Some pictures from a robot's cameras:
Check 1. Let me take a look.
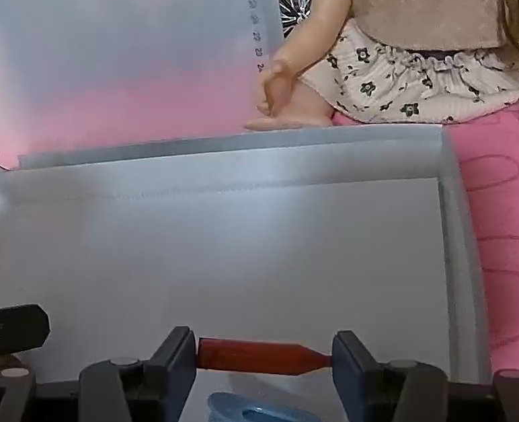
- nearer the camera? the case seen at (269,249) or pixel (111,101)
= case seen at (269,249)
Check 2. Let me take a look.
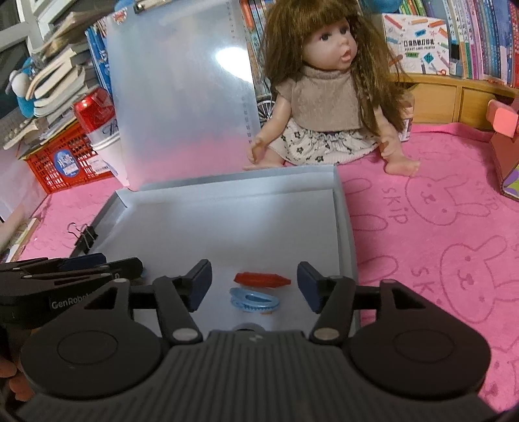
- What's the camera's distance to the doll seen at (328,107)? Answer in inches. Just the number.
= 10.5
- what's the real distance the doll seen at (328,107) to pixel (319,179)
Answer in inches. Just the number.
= 3.7
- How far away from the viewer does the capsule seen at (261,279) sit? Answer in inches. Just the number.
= 7.3
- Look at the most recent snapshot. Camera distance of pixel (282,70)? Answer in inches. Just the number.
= 10.1
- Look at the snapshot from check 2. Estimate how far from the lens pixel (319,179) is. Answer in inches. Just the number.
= 9.8
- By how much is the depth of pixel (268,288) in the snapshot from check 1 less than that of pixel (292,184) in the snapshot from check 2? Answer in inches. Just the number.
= 1.7
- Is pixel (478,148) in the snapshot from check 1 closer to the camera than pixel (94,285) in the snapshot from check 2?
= no
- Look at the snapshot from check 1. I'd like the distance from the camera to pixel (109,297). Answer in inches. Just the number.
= 9.1
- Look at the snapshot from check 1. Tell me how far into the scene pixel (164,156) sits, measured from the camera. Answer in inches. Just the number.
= 10.4
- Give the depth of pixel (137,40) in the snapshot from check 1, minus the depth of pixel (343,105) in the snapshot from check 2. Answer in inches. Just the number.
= 2.3
